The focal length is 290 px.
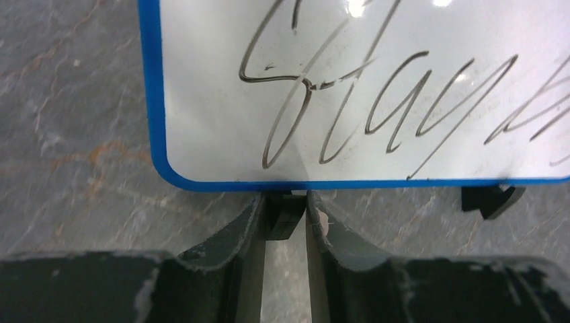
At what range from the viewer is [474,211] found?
0.220 m

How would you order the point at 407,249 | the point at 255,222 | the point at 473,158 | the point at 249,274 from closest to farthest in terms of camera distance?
the point at 249,274 → the point at 255,222 → the point at 473,158 → the point at 407,249

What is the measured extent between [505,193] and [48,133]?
259 millimetres

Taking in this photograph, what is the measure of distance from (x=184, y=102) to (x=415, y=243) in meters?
0.177

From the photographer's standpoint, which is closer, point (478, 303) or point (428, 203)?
point (478, 303)

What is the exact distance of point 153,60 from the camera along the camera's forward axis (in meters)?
0.094

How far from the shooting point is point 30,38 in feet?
0.443

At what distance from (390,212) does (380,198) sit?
0.041 ft

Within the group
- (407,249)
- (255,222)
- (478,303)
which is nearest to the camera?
(478,303)

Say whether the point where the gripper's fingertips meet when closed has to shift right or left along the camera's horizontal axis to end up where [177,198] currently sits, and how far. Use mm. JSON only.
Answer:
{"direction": "left", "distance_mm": 57}

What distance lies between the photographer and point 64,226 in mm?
135

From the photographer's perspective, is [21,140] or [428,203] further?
[428,203]

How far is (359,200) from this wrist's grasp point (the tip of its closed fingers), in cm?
6.1

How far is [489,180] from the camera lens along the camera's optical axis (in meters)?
0.170

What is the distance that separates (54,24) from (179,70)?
3.70 inches

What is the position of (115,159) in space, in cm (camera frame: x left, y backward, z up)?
(8.7, -14.4, 0.2)

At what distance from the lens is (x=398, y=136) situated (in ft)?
0.443

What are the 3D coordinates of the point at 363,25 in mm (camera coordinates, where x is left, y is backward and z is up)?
(-27, -108, 51)

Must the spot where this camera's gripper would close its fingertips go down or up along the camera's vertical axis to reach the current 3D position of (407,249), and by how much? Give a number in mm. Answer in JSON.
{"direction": "down", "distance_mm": 41}

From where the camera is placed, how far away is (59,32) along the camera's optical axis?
13.9 centimetres

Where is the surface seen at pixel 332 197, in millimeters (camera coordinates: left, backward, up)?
(-27, -182, -22)

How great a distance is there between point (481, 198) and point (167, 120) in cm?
20.4

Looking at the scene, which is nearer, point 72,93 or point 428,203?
point 72,93

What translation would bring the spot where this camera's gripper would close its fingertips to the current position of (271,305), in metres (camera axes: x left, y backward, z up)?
(0.008, -0.016, -0.063)

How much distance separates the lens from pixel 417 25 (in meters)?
0.114

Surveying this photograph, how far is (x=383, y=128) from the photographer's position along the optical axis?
0.130 metres

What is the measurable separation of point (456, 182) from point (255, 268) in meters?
0.126
